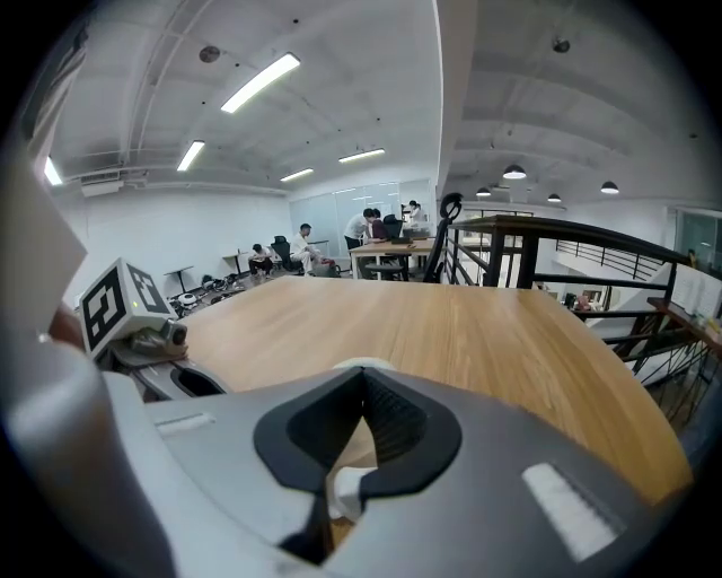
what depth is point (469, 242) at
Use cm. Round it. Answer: 577 centimeters
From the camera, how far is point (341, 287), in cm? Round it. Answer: 64 centimeters
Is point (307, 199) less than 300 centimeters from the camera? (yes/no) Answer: no
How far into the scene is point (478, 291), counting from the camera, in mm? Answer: 497 millimeters
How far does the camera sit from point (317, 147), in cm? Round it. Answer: 401 centimeters
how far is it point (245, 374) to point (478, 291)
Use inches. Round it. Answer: 25 inches
